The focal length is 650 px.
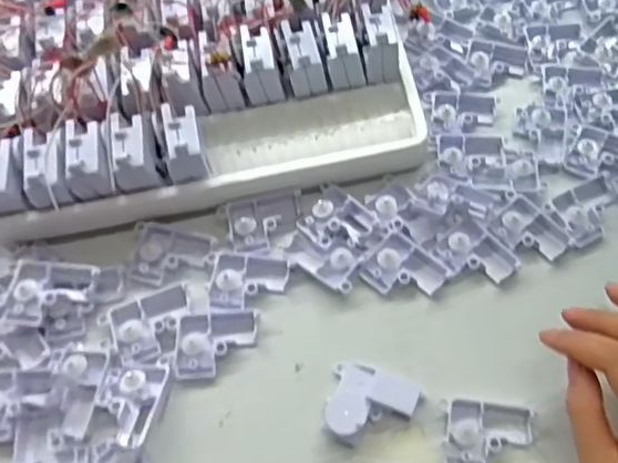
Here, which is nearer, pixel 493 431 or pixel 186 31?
pixel 493 431

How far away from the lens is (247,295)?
1.331 feet

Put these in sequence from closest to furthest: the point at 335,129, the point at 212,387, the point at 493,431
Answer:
1. the point at 493,431
2. the point at 212,387
3. the point at 335,129

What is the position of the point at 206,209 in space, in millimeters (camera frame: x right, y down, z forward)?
(-64, -15, 429)

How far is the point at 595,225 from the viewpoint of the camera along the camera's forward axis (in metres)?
0.40

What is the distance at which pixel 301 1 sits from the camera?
0.43m

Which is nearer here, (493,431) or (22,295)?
(493,431)

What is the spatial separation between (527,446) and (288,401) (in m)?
0.13

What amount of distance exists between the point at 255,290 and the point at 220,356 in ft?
0.14

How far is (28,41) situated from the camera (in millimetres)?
450

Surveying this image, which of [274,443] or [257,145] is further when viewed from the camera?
[257,145]

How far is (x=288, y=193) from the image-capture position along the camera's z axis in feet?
1.42

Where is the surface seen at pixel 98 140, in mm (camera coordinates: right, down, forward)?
(-124, -56, 405)

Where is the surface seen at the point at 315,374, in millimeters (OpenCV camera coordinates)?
(5, 82, 389)

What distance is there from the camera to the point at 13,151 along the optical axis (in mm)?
410

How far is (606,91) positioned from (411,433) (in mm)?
272

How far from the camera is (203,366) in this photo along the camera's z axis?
393mm

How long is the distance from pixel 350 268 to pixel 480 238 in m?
0.09

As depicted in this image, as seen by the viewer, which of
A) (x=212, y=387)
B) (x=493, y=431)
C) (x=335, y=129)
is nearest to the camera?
(x=493, y=431)

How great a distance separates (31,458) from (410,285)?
225 mm

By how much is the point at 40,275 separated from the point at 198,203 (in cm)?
9.9

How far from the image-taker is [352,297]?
404 millimetres

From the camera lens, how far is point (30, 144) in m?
0.41
